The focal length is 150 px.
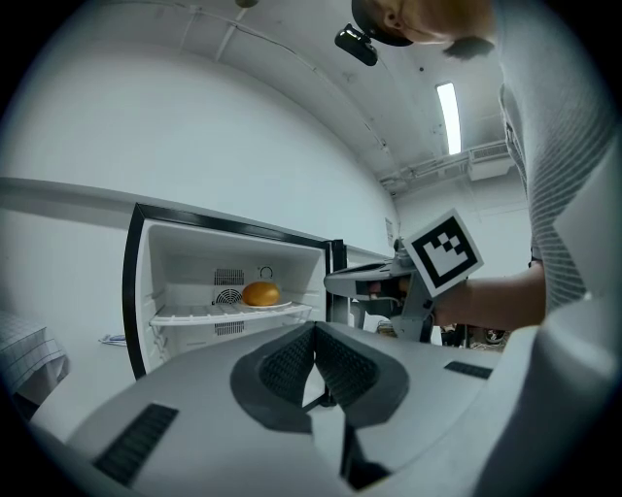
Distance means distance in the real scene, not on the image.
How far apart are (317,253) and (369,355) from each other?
1.096 ft

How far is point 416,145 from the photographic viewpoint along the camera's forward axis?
65.24 inches

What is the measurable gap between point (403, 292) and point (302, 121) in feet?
5.835

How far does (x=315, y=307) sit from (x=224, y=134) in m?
1.116

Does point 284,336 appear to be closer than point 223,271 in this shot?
Yes

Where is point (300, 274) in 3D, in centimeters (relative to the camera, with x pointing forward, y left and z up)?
(43.4, 3.4, -8.0)

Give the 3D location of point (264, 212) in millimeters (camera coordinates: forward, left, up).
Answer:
(870, 293, 220)

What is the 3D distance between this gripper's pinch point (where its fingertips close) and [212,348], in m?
0.079

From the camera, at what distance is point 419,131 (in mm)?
1432

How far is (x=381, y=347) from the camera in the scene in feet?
0.217

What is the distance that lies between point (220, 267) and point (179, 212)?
0.801ft

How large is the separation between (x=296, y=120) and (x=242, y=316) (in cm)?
169.6

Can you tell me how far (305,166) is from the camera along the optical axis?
1.176 m

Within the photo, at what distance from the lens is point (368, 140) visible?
168.7 centimetres

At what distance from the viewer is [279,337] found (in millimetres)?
82

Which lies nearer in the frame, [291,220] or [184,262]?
[184,262]

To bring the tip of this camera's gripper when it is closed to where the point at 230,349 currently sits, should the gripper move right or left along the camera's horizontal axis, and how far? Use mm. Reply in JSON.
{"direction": "left", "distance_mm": 52}

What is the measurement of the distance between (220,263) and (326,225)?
3.150ft

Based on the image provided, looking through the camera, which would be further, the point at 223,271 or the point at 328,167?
the point at 328,167

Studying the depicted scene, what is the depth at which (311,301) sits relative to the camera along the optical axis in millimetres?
389

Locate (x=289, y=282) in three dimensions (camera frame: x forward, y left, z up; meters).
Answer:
(0.471, 0.076, -0.117)

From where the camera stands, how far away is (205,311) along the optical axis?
27.6cm

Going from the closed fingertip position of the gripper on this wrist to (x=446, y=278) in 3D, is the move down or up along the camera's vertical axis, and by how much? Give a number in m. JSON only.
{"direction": "up", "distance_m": 0.024}

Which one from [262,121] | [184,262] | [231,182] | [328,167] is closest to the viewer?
[184,262]

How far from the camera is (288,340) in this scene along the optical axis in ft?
0.259

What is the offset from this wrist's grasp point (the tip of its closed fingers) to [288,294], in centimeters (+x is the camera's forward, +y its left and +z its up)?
(35.5, 8.7, -10.2)

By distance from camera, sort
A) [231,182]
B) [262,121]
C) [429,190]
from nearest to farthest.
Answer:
[231,182], [262,121], [429,190]
